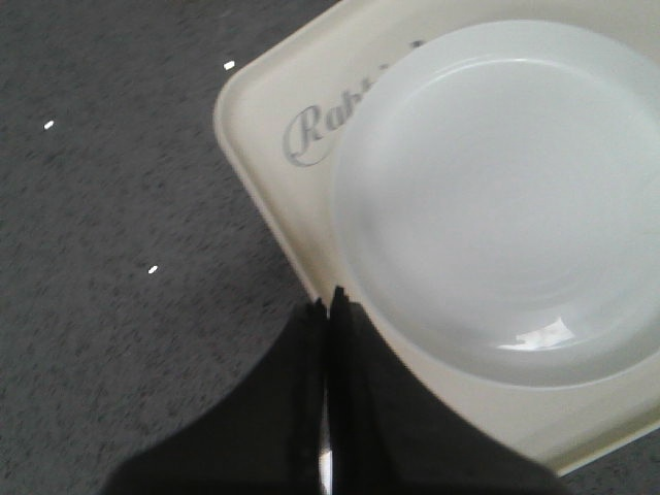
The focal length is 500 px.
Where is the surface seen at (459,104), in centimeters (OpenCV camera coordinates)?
(7.0, -6.6, 27.7)

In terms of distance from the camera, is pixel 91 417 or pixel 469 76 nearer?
pixel 469 76

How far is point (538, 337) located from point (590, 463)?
0.062 m

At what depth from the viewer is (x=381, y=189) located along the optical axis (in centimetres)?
28.1

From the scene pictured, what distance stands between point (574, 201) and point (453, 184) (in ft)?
0.199

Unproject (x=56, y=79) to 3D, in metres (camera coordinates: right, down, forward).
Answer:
(-0.184, -0.097, 0.342)

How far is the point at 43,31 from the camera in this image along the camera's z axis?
35.1cm

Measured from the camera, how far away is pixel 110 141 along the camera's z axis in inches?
12.84

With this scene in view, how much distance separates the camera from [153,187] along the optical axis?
315 millimetres

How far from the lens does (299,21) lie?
1.010 feet

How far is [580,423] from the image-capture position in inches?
9.66

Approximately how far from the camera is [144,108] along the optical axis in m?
0.325

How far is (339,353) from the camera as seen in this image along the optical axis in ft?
0.342

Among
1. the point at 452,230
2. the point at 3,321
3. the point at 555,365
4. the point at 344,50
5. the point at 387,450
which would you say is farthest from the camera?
the point at 3,321

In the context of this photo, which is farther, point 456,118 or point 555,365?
point 456,118

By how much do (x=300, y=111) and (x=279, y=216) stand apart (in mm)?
63

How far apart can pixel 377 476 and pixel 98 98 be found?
1.090 feet

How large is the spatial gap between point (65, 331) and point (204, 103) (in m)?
0.164

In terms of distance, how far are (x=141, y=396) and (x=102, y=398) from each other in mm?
25

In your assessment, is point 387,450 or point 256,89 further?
point 256,89

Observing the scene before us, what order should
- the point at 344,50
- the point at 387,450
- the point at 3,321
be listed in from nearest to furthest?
1. the point at 387,450
2. the point at 344,50
3. the point at 3,321

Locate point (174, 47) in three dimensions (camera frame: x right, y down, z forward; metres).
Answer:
(-0.100, -0.113, 0.327)

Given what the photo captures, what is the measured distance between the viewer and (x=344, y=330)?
0.105m
